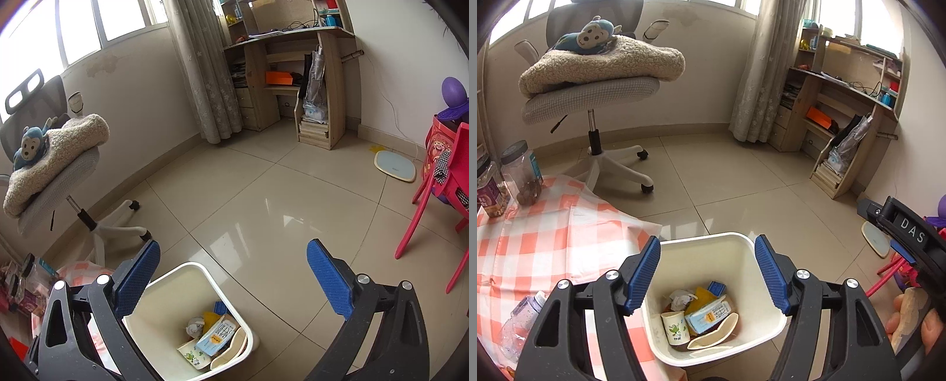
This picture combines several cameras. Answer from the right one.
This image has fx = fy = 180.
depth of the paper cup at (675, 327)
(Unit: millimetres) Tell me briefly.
Roughly 318 mm.

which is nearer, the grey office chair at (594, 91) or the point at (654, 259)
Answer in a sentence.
It's the point at (654, 259).

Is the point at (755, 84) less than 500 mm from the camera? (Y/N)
N

